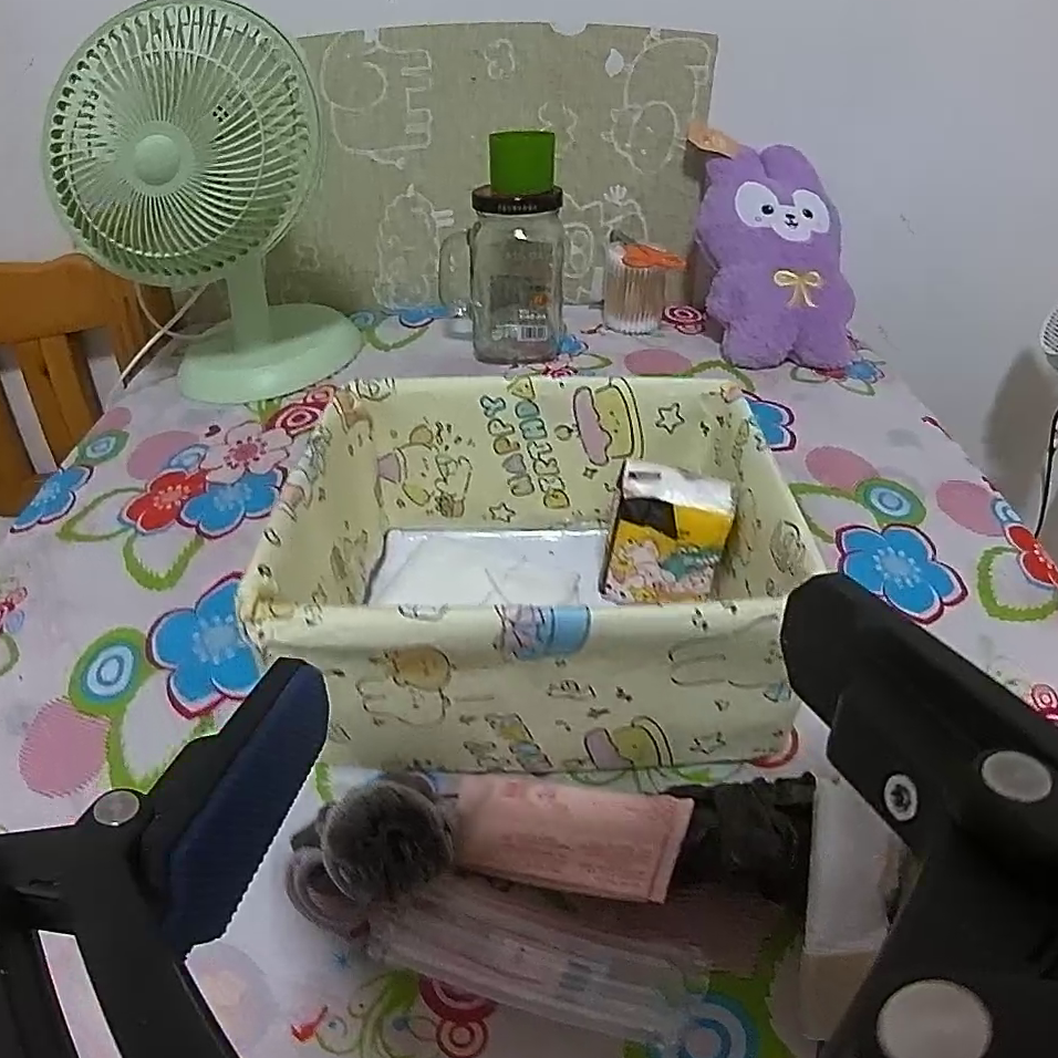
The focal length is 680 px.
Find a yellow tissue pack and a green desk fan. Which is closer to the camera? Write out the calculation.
Yellow tissue pack: at (671, 548), depth ≈ 29.0 cm
Green desk fan: at (193, 188), depth ≈ 36.2 cm
Compare the depths: 29.0 < 36.2
Closer to the camera: yellow tissue pack
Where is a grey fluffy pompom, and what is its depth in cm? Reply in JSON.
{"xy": [381, 836], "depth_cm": 17.9}
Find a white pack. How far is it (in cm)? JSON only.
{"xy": [480, 570], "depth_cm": 30.6}
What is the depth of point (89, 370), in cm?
63.5
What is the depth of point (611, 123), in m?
0.585
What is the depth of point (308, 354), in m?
0.530
